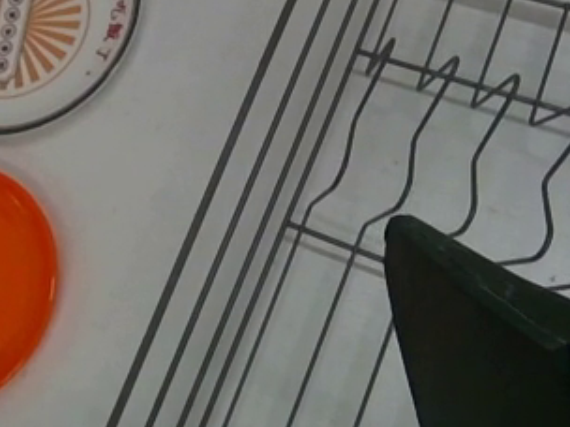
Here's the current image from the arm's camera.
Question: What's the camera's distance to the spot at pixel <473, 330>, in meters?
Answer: roughly 0.106m

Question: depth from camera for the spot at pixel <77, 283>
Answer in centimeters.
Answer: roughly 44.0cm

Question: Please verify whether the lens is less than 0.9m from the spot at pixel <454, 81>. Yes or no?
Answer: yes

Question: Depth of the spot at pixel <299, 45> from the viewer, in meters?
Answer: roughly 0.458m

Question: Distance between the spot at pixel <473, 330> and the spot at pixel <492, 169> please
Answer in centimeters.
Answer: roughly 33.4cm

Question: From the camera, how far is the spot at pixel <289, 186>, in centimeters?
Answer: roughly 43.8cm

